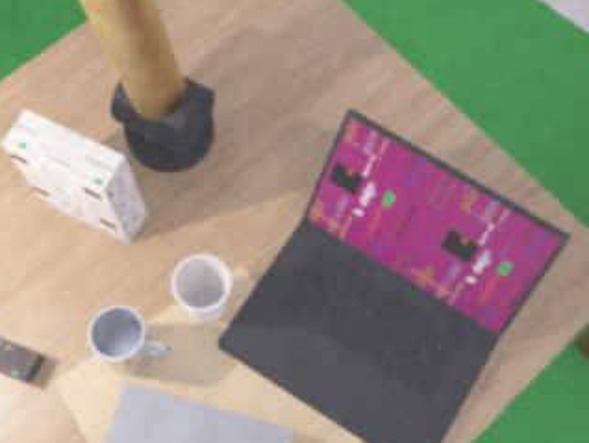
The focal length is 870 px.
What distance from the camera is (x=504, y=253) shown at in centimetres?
122.2

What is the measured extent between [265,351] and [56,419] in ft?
1.03

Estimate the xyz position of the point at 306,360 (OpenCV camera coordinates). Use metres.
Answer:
(0.019, 0.206, 1.288)

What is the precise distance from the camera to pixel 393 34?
8.312 feet

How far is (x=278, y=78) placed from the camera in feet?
4.83

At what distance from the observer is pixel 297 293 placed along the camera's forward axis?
4.341ft

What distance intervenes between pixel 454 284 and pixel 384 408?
21.0 centimetres

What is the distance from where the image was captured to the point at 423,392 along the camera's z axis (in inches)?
50.06

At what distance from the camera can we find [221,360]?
1299 mm

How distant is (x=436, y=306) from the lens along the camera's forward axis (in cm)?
131.9

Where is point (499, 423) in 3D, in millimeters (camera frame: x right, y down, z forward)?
(508, 500, 2134)

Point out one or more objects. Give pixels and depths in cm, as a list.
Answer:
- mug (123, 338): 130.5 cm

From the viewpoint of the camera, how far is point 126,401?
1.24 m
